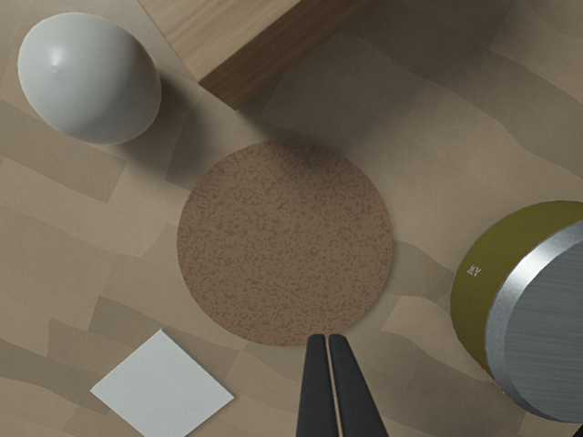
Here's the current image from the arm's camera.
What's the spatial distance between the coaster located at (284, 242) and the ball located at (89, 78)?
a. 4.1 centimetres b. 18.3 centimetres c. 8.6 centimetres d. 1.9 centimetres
c. 8.6 centimetres
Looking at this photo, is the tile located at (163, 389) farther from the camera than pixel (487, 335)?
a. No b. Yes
b. Yes
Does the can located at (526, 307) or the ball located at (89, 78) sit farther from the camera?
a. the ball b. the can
b. the can
